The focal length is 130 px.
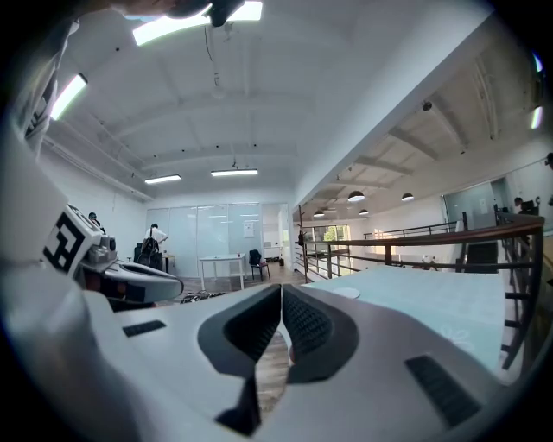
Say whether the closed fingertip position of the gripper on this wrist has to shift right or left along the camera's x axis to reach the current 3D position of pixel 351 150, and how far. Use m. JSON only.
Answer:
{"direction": "right", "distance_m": 0.886}

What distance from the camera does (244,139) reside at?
3.082m

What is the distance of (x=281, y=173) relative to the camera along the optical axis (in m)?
4.472

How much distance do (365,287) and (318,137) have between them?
2.603 metres

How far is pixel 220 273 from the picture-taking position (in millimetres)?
3665

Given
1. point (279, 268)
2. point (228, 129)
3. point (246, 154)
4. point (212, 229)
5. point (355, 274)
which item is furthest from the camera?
point (279, 268)

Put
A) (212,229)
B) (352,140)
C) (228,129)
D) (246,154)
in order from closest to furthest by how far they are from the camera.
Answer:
1. (352,140)
2. (228,129)
3. (246,154)
4. (212,229)

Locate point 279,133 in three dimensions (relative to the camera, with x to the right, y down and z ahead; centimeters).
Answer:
(-6.5, -222.6, 298.8)

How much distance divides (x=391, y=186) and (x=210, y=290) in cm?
776.7

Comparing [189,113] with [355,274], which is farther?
[189,113]

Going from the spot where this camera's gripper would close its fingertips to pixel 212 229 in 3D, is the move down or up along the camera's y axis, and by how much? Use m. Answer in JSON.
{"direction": "down", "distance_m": 0.230}

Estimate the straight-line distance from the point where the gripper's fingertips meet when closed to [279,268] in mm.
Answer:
4814

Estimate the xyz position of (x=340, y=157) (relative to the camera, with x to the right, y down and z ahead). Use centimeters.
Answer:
(83.4, -90.8, 169.6)

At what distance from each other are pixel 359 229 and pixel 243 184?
5041mm

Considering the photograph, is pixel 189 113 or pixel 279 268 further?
pixel 279 268

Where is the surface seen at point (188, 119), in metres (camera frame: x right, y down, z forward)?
(-2.057, -2.231, 2.101)

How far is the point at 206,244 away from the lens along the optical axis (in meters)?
3.803

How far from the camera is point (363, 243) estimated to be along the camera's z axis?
4.777 ft

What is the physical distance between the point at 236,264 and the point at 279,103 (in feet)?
14.106

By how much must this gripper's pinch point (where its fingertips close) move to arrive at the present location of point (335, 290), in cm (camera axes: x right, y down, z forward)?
(32.5, 36.4, 58.7)

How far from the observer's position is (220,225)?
395.5 cm

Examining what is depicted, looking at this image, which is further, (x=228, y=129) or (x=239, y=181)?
(x=239, y=181)

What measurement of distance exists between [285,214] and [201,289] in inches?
130.49

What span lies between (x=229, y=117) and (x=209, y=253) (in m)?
3.775

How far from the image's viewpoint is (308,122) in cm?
253.1

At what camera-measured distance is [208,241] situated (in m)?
3.833

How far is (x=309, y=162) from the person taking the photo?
2.828 m
